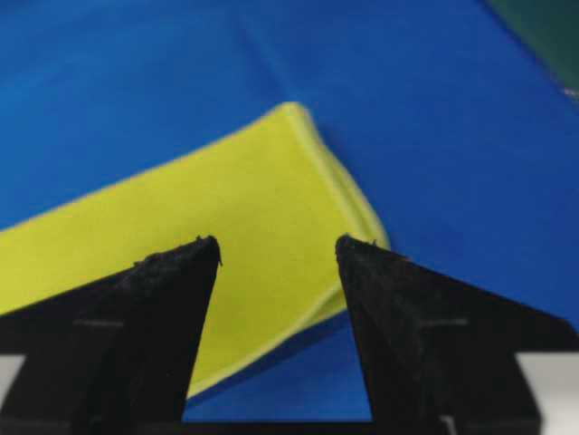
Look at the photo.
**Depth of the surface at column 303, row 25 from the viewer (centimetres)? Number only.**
46.6

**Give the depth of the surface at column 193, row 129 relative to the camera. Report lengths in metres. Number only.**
0.420

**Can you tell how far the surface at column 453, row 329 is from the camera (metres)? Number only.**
0.088

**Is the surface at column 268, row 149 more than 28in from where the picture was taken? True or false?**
false

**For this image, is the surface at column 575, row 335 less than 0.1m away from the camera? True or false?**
true

